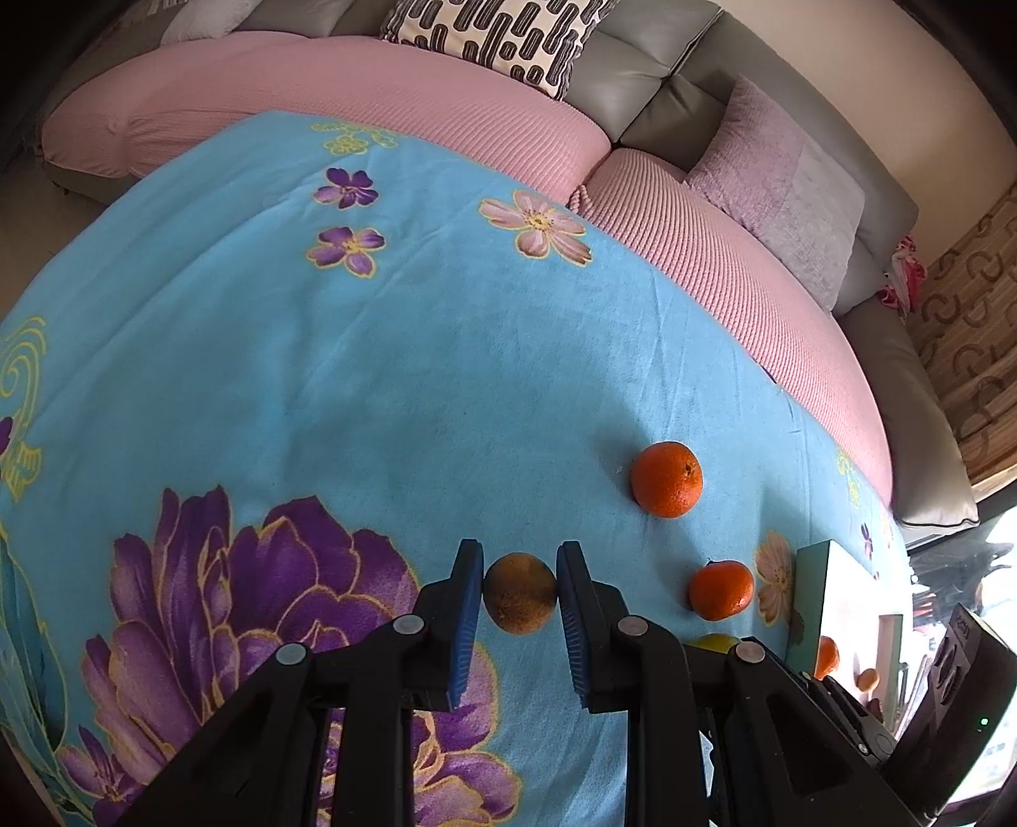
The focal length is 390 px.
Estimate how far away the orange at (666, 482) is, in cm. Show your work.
Physical span: about 3.8 cm
Edges: (666, 441), (666, 518)
Span in pixels = 518 - 441 = 77 px
Depth = focal length * physical span / span in pixels = 390 * 3.8 / 77 = 19.2 cm
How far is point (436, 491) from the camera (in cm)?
14.9
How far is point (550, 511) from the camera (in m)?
0.17
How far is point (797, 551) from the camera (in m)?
0.23
